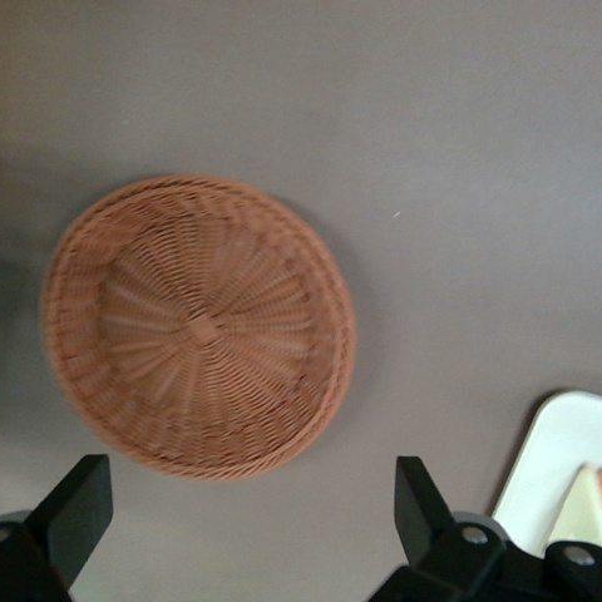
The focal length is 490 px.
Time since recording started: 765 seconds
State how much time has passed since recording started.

765 seconds

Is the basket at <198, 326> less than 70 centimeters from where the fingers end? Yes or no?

Yes.

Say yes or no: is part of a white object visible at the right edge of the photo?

Yes, it is.

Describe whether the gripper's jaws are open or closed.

The gripper's jaws are open, with a wide gap between them.

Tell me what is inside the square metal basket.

The basket is round and wicker, and it's empty.

